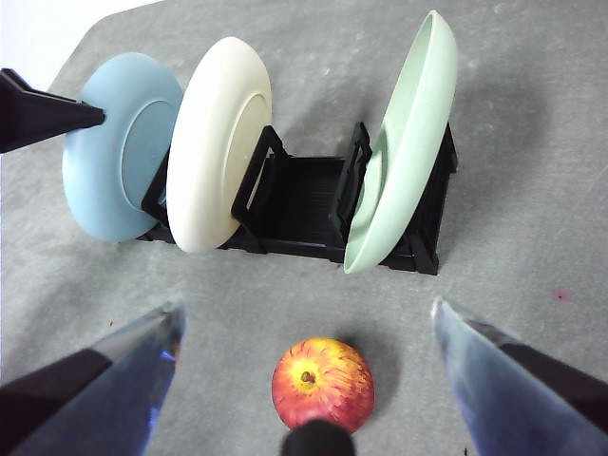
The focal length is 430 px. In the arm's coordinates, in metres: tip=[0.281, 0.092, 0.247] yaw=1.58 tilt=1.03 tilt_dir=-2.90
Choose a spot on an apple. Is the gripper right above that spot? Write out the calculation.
Apple: pixel (321, 382)
Going straight down, the gripper lands at: (424, 438)
Error right in the picture ~ -0.057 m
Error up in the picture ~ 0.029 m
Picture right, in the arm's axes = (cos(yaw), sin(yaw)) = (cos(1.58), sin(1.58)) = (-0.009, 1.000)
Picture up, in the arm's axes = (-sin(yaw), cos(yaw)) = (-1.000, -0.009)
Move = error right * picture right + error up * picture up = -0.057 * (-0.009, 1.000) + 0.029 * (-1.000, -0.009) = (-0.028, -0.057) m
New position = tip + move = (0.281, 0.092) + (-0.028, -0.057) = (0.253, 0.035) m
Distance to move = sqrt((-0.028)**2 + (-0.057)**2) = 0.064 m
Lined up (within 0.02 m)? 0.064 >= 0.02, so no
